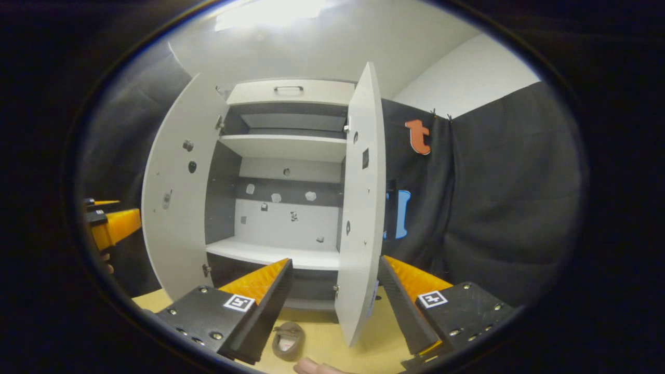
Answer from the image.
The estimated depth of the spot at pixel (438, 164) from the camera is 91 centimetres.
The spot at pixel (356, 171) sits 37 centimetres from the camera.
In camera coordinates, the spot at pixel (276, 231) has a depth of 73 centimetres.
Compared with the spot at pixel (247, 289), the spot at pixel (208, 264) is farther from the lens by 34 centimetres.
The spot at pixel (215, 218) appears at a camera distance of 53 centimetres.
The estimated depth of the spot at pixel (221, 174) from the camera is 56 centimetres.
